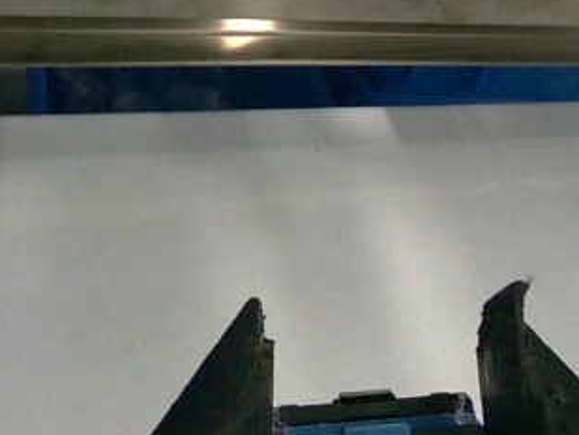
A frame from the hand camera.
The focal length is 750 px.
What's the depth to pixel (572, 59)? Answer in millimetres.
485 millimeters.

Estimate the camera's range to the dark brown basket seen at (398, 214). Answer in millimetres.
Not visible.

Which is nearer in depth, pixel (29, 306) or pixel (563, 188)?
Pixel (29, 306).

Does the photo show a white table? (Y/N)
Y.

